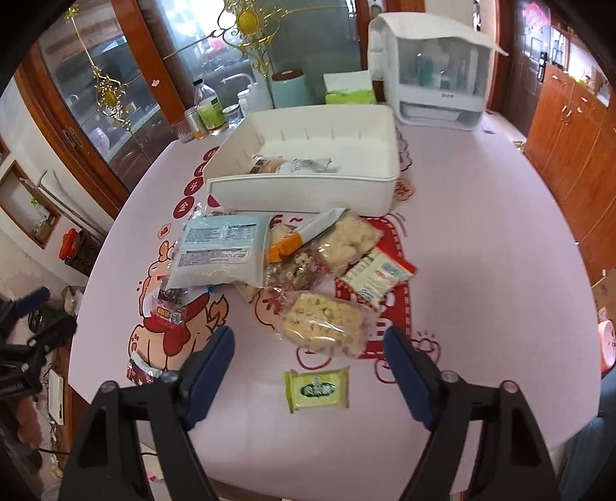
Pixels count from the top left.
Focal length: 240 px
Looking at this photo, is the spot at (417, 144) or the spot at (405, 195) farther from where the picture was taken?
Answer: Comparing the spot at (405, 195) and the spot at (417, 144), the more distant object is the spot at (417, 144).
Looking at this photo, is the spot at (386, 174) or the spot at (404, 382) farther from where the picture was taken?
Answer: Comparing the spot at (404, 382) and the spot at (386, 174), the more distant object is the spot at (386, 174).
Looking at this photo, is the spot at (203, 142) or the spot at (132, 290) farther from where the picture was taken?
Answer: Comparing the spot at (132, 290) and the spot at (203, 142), the more distant object is the spot at (203, 142).
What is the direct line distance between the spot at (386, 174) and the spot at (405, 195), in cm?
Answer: A string stretched from the spot at (386, 174) to the spot at (405, 195) would measure 5.8 centimeters.
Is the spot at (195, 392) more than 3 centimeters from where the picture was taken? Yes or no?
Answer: yes
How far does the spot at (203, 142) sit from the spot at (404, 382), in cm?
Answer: Measured in 3D, the distance from the spot at (404, 382) to the spot at (203, 142) is 77.2 centimeters.
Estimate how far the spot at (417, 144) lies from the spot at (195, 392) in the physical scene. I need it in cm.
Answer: Taking depth into account, the spot at (195, 392) and the spot at (417, 144) are 54.7 centimeters apart.
